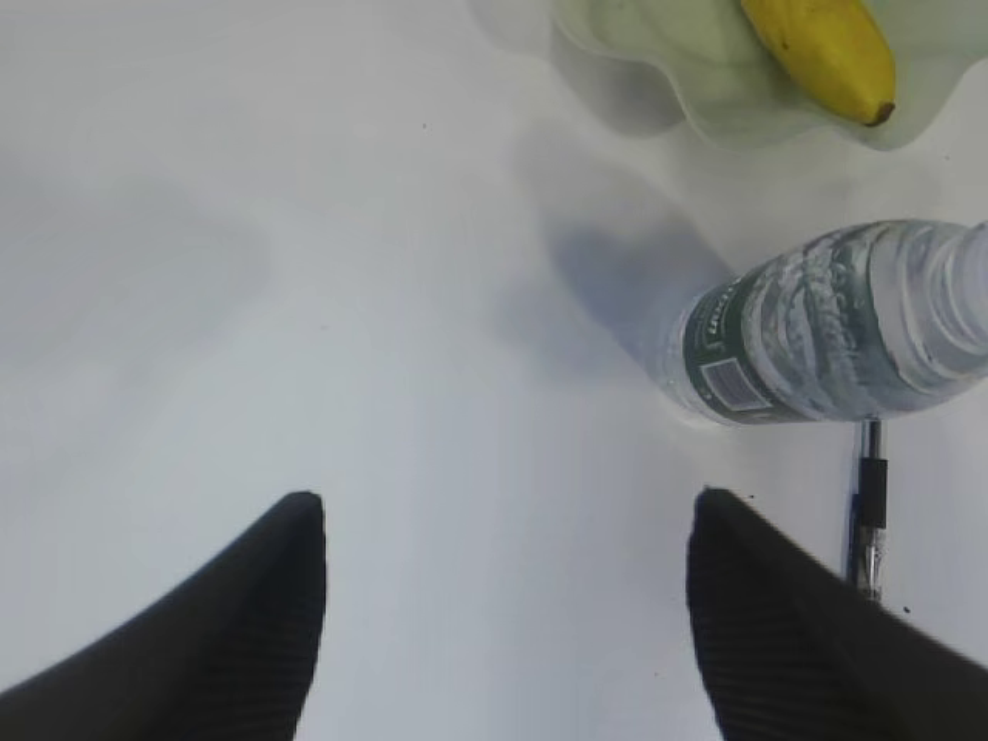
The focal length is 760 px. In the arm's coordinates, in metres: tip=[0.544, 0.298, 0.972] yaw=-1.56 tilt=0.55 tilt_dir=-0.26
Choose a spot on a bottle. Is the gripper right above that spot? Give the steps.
Bottle: at (862, 324)
Where the gripper would land: (424, 500)
Offset right in the image ≈ 0.109 m
Offset up in the image ≈ 0.052 m
Image right, in the arm's axes = (cos(yaw), sin(yaw)) = (cos(-1.56), sin(-1.56)) = (0.011, -1.000)
Image up, in the arm's axes = (-sin(yaw), cos(yaw)) = (1.000, 0.011)
Move = offset right * image right + offset up * image up = 0.109 * (0.011, -1.000) + 0.052 * (1.000, 0.011) = (0.053, -0.108) m
Goal = tip + move = (0.544, 0.298) + (0.053, -0.108) = (0.597, 0.190) m
Length of the move = sqrt(0.053^2 + (-0.108)^2) = 0.120 m
Lined up (within 0.02 m)? 0.120 >= 0.02, so no
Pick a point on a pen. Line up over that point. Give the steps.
Pen: at (869, 502)
Where the gripper would land: (424, 500)
Offset right in the image ≈ 0.192 m
Offset up in the image ≈ 0.000 m
Image right, in the arm's axes = (cos(yaw), sin(yaw)) = (cos(-1.56), sin(-1.56)) = (0.011, -1.000)
Image up, in the arm's axes = (-sin(yaw), cos(yaw)) = (1.000, 0.011)
Move = offset right * image right + offset up * image up = 0.192 * (0.011, -1.000) + 0.000 * (1.000, 0.011) = (0.002, -0.192) m
Goal = tip + move = (0.544, 0.298) + (0.002, -0.192) = (0.546, 0.106) m
Length of the move = sqrt(0.002^2 + (-0.192)^2) = 0.192 m
Lined up already (within 0.02 m)? 0.192 >= 0.02, so no
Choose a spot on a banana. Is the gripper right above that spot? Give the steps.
Banana: at (828, 42)
Where the gripper would land: (424, 500)
Offset right in the image ≈ 0.159 m
Offset up in the image ≈ 0.187 m
Image right, in the arm's axes = (cos(yaw), sin(yaw)) = (cos(-1.56), sin(-1.56)) = (0.011, -1.000)
Image up, in the arm's axes = (-sin(yaw), cos(yaw)) = (1.000, 0.011)
Move = offset right * image right + offset up * image up = 0.159 * (0.011, -1.000) + 0.187 * (1.000, 0.011) = (0.189, -0.157) m
Goal = tip + move = (0.544, 0.298) + (0.189, -0.157) = (0.733, 0.141) m
Length of the move = sqrt(0.189^2 + (-0.157)^2) = 0.246 m
Lined up (within 0.02 m)? 0.246 >= 0.02, so no
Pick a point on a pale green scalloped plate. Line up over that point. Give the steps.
Pale green scalloped plate: at (735, 93)
Where the gripper would land: (424, 500)
Offset right in the image ≈ 0.140 m
Offset up in the image ≈ 0.185 m
Image right, in the arm's axes = (cos(yaw), sin(yaw)) = (cos(-1.56), sin(-1.56)) = (0.011, -1.000)
Image up, in the arm's axes = (-sin(yaw), cos(yaw)) = (1.000, 0.011)
Move = offset right * image right + offset up * image up = 0.140 * (0.011, -1.000) + 0.185 * (1.000, 0.011) = (0.187, -0.138) m
Goal = tip + move = (0.544, 0.298) + (0.187, -0.138) = (0.731, 0.160) m
Length of the move = sqrt(0.187^2 + (-0.138)^2) = 0.232 m
Lined up already (within 0.02 m)? 0.232 >= 0.02, so no
